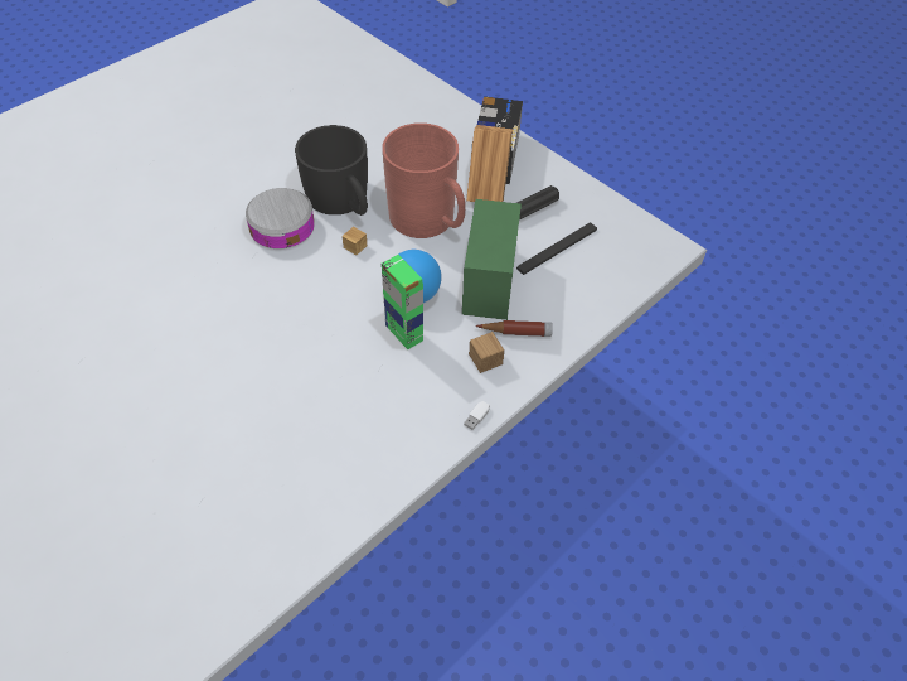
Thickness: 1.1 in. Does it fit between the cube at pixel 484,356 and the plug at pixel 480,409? Yep.
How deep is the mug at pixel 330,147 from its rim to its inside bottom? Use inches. About 3.1 in.
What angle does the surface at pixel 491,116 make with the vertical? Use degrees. About 90 degrees.
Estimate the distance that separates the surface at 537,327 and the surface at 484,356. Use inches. About 3.3 in.
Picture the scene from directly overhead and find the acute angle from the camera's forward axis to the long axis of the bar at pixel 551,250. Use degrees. About 50 degrees.
